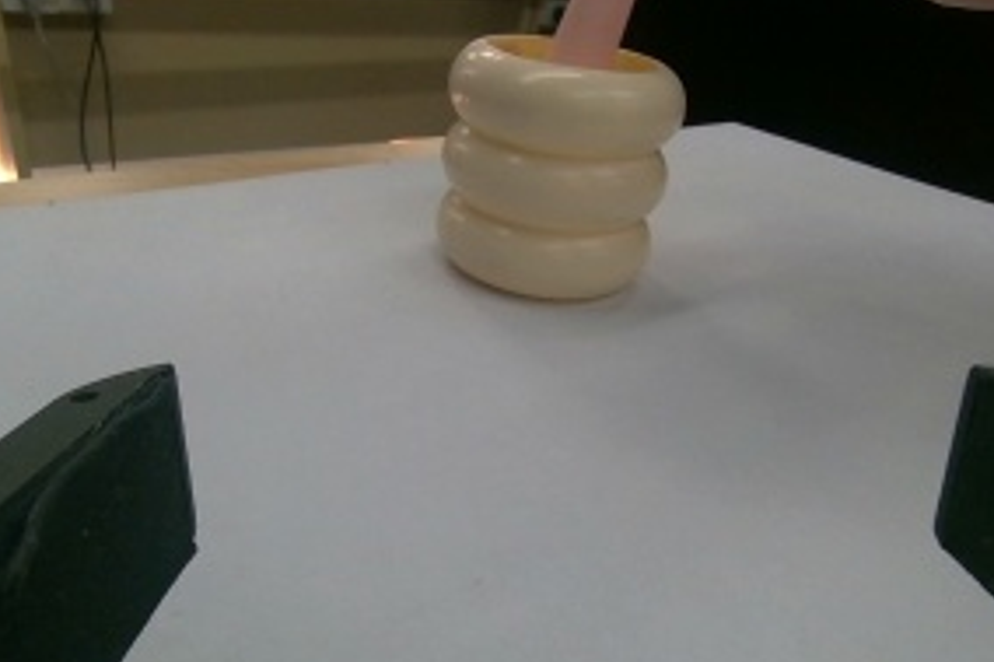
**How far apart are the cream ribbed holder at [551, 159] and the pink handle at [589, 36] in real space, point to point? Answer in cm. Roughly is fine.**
7 centimetres

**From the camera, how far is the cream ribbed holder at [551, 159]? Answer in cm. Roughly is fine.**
31 centimetres

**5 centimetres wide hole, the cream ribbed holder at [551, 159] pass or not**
No

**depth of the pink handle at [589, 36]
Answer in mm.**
332 millimetres

